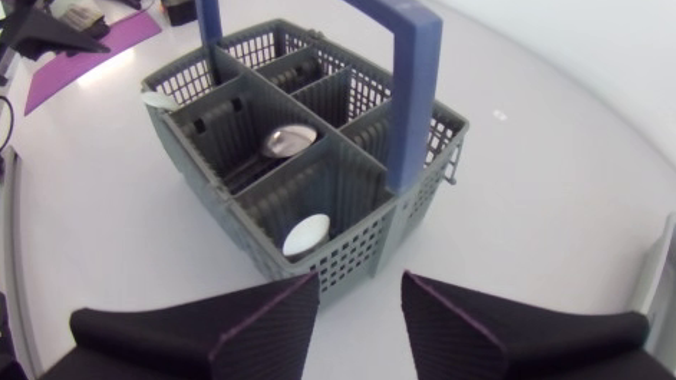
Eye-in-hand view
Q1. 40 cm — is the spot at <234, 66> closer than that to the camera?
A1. Yes.

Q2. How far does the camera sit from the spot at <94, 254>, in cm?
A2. 26.0 cm.

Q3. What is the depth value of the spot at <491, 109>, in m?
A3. 0.400 m.

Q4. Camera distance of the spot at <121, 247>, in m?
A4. 0.267 m.

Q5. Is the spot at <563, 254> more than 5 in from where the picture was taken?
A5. Yes.

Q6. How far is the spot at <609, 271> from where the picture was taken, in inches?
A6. 10.0 in.

